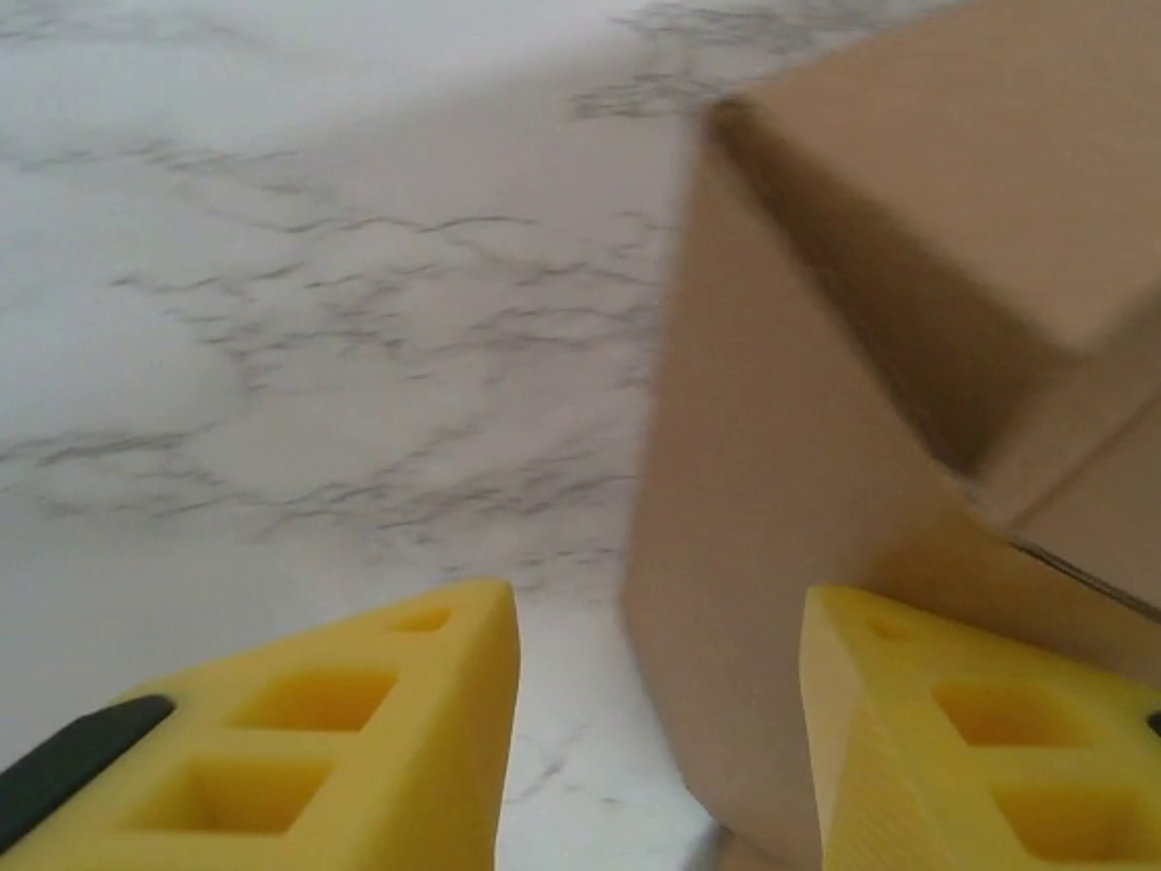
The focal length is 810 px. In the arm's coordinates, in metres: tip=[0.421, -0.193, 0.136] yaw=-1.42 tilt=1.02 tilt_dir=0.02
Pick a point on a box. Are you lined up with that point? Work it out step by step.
Box: pixel (972, 381)
Spot straight below the gripper: (559, 718)
Gap right in the image ≈ 0.025 m
Gap up in the image ≈ 0.019 m
Image right, in the arm's axes = (cos(yaw), sin(yaw)) = (cos(-1.42), sin(-1.42)) = (0.150, -0.989)
Image up, in the arm's axes = (-sin(yaw), cos(yaw)) = (0.989, 0.150)
Move = gap right × image right + gap up × image up = 0.025 × (0.150, -0.989) + 0.019 × (0.989, 0.150) = (0.023, -0.022) m
New position = tip + move = (0.421, -0.193) + (0.023, -0.022) = (0.444, -0.215) m
Distance to move = √(0.023² + (-0.022)²) = 0.032 m
Lined up (within 0.02 m)? 0.032 ≥ 0.02, so no
